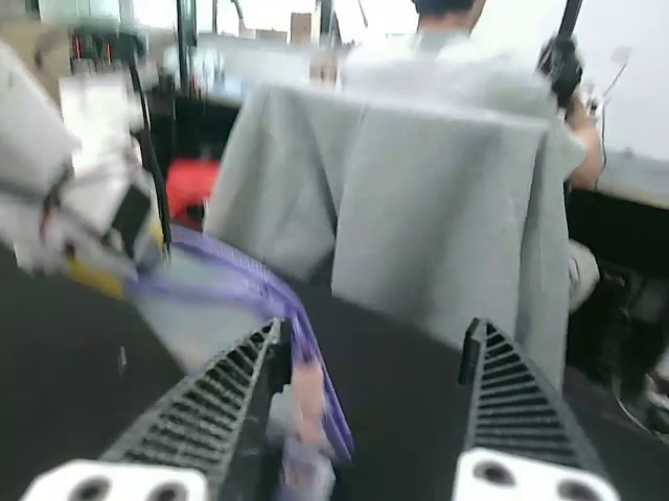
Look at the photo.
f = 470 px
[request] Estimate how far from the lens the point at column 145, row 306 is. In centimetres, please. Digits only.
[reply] 27.6
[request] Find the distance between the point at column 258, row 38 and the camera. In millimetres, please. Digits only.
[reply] 2143
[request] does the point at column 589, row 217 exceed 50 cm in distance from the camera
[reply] yep
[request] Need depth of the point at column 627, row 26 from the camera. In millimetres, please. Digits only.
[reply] 1641
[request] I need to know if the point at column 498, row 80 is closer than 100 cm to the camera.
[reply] yep
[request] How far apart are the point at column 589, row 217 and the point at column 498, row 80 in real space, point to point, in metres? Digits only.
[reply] 0.715
